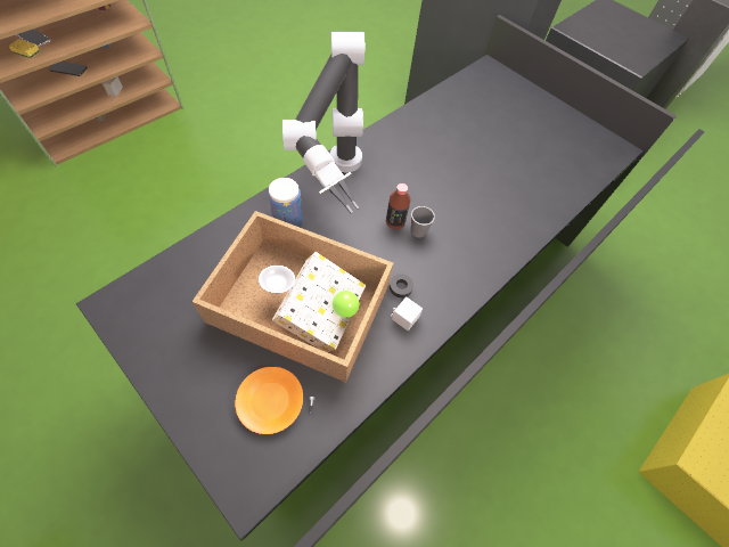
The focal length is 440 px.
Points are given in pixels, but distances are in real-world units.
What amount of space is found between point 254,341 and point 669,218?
2206mm

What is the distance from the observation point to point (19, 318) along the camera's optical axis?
1.741 meters

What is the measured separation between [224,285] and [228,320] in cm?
13.3

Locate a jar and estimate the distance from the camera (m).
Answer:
(286,201), 1.180 m

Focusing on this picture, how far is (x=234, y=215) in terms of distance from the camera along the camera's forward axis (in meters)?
1.313

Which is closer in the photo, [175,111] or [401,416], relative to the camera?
[401,416]

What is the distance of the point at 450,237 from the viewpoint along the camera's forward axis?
4.344 feet

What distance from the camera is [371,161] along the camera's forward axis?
146.5cm

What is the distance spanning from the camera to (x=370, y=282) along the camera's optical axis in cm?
122.3

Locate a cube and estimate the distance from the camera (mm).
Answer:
[407,313], 1124 mm

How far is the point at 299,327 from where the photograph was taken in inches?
40.69

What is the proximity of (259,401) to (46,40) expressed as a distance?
6.330ft

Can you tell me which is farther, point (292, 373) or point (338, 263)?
point (338, 263)

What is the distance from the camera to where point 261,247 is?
125.8cm

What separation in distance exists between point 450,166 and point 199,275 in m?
0.873

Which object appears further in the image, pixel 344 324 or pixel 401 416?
pixel 401 416

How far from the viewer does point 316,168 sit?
1156mm

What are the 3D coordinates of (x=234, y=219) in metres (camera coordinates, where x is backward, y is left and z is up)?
(-1.307, 0.391, 0.162)

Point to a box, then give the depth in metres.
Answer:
[316, 303], 1.068 metres

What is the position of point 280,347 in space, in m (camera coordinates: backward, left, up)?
(-1.049, 0.201, -0.177)

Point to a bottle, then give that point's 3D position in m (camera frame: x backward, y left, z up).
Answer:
(398,207), at (-1.240, -0.096, 0.186)
